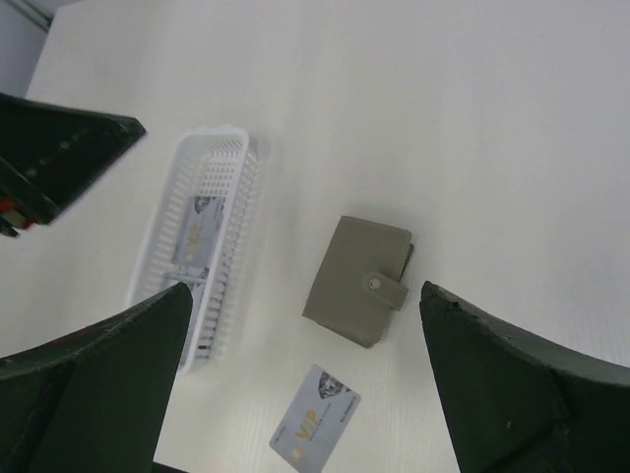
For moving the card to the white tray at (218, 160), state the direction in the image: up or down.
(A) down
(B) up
B
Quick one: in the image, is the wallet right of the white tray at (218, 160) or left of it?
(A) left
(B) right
B
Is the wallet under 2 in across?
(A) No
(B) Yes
A
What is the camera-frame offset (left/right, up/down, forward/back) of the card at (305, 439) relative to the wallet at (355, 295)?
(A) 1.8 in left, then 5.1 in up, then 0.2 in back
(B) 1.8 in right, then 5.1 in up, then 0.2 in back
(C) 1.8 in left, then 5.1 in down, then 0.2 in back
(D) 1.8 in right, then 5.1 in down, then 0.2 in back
C
